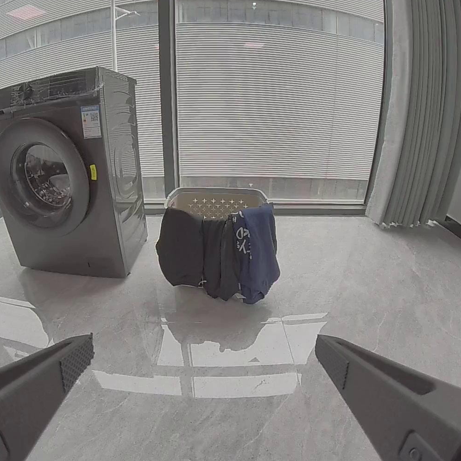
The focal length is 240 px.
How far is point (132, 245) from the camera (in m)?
1.07
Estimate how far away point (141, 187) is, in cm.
117.8
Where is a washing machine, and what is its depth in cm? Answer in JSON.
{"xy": [60, 136], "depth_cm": 71.3}
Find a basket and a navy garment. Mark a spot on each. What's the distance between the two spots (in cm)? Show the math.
Basket: pixel (209, 203), depth ≈ 104.3 cm
Navy garment: pixel (255, 225), depth ≈ 75.7 cm
Gap in the image plane ≈ 16.1 cm
Depth gap = 104.3 − 75.7 = 28.6 cm
Distance = √(gap in the image plane² + depth gap²) = √(16.1² + 28.6²) = 32.8 cm
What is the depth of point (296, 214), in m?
1.60
